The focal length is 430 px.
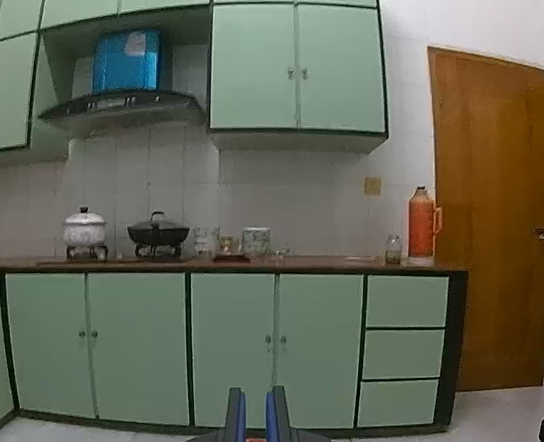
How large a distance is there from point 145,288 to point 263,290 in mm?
499

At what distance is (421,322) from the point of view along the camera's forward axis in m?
1.724

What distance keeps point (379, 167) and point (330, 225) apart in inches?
16.36

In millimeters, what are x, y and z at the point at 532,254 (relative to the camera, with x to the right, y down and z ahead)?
(1577, 146, 2277)

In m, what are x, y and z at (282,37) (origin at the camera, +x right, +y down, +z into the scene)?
(0.051, -0.839, 1.843)

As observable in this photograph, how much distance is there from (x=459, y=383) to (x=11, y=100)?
2.945 metres

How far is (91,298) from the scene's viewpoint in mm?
1749

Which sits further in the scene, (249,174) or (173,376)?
(249,174)

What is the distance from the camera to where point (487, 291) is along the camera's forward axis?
227.8 cm

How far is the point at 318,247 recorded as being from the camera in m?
2.273

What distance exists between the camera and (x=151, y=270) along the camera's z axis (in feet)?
5.728

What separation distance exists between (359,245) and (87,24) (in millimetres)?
1836

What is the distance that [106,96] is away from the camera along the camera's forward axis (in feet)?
6.035

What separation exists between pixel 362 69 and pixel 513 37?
4.342 ft

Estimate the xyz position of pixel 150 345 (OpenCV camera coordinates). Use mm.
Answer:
(-522, 527, 1745)

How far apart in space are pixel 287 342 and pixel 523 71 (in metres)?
2.191

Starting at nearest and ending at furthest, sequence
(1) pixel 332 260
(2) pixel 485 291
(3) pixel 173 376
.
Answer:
(3) pixel 173 376, (1) pixel 332 260, (2) pixel 485 291

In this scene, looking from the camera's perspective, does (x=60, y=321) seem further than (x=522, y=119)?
No

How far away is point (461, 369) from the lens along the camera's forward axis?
227.1cm

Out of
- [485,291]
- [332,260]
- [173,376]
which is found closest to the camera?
[173,376]

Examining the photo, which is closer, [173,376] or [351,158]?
[173,376]

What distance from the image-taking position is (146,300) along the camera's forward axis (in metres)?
1.745

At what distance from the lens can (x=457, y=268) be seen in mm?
1737
